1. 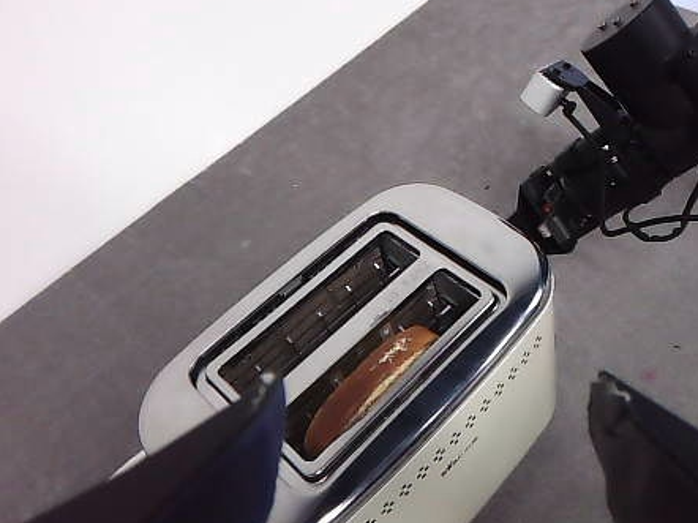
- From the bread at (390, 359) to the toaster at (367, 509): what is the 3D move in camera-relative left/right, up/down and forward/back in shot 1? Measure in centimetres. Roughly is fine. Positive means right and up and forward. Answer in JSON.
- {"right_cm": -1, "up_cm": -7, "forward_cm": -4}
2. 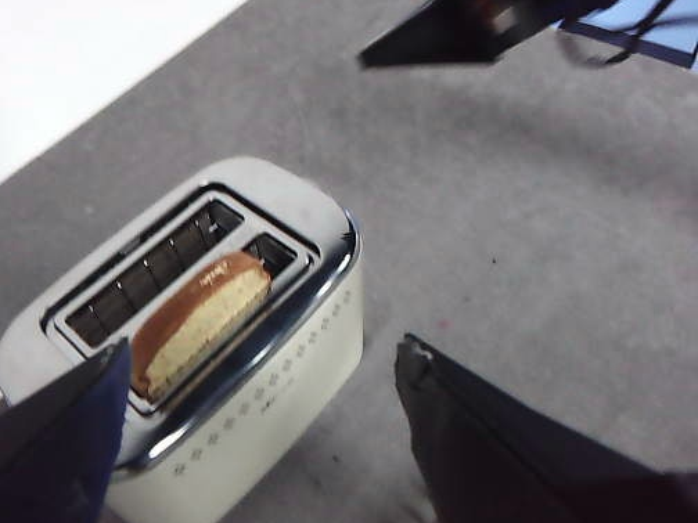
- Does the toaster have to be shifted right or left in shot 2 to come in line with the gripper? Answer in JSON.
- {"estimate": "right"}
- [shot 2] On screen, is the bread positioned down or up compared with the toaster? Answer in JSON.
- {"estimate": "up"}
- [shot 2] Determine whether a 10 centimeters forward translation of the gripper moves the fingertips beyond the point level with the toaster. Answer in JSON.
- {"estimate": false}
